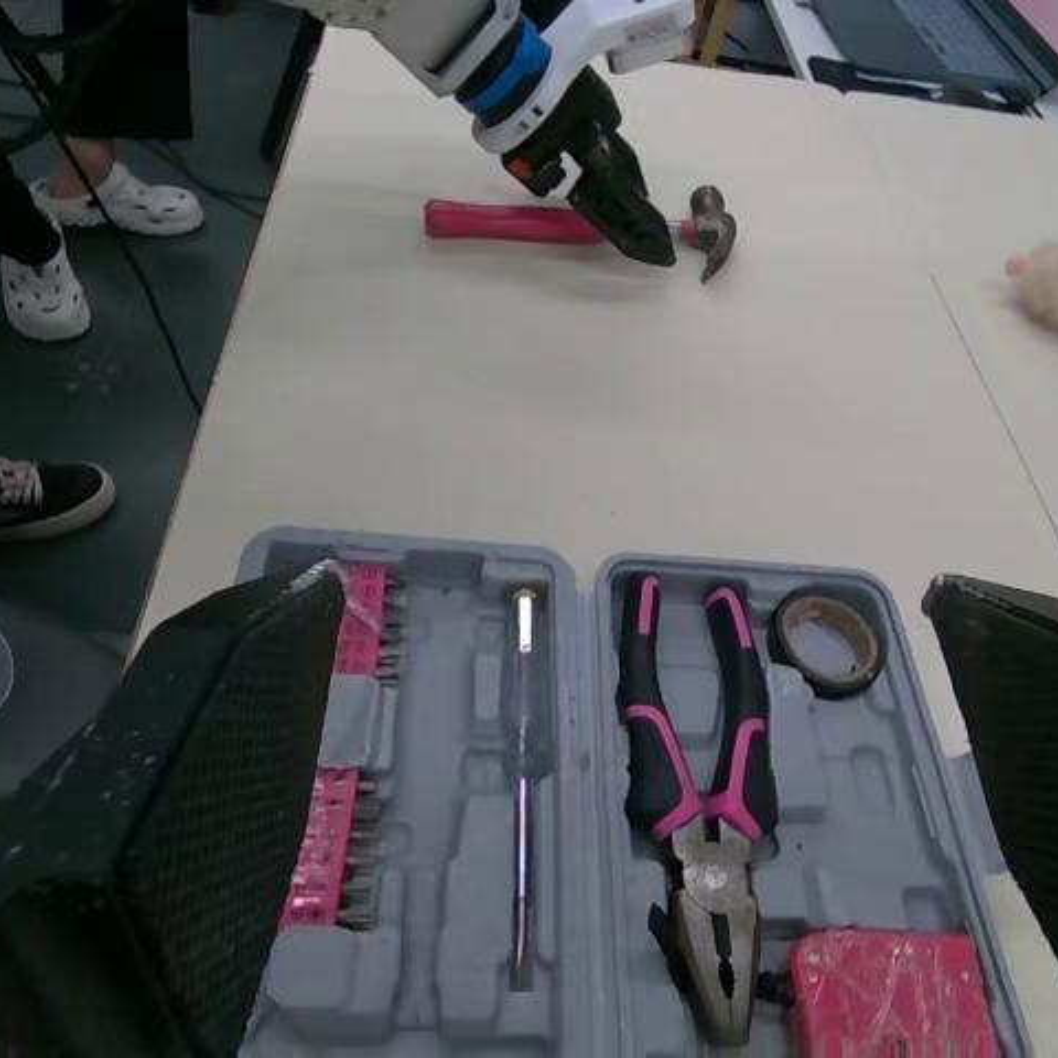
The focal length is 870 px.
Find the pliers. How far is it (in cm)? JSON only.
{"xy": [710, 926], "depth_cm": 24.9}
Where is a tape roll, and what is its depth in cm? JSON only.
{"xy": [803, 607], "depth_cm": 33.0}
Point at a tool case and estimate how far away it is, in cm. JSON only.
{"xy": [880, 847], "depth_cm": 28.4}
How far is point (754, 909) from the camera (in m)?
0.256
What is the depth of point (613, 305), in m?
0.456
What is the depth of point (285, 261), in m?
0.439
